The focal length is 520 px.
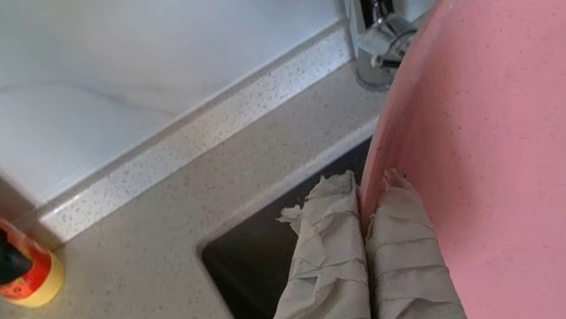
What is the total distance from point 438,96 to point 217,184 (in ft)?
1.41

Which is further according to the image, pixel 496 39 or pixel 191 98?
pixel 191 98

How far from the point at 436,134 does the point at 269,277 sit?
359mm

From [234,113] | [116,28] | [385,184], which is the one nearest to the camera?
[385,184]

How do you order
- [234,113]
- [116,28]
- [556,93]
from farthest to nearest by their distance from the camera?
[234,113], [116,28], [556,93]

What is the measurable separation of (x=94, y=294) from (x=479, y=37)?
0.47 m

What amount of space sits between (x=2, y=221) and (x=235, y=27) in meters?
0.27

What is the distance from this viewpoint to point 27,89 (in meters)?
0.45

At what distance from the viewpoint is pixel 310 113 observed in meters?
0.58

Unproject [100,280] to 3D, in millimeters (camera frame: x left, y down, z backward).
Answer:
(180, 120, -517)

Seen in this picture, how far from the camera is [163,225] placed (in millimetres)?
539

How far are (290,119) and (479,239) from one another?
434 millimetres

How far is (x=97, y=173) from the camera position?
1.762 feet

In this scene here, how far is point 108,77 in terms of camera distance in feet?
1.59

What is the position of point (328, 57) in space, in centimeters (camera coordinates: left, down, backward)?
(-5.0, -11.0, -59.0)

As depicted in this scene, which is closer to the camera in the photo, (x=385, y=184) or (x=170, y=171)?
(x=385, y=184)

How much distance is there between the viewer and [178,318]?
1.539 feet

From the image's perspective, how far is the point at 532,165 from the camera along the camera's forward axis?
15.5 centimetres

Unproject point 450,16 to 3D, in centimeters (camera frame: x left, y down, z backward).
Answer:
(-4.1, -3.5, -13.1)

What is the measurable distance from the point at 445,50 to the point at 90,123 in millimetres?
425

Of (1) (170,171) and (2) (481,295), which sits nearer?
(2) (481,295)

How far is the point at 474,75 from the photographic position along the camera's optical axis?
14.2 cm

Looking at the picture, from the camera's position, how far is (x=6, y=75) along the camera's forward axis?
435 mm
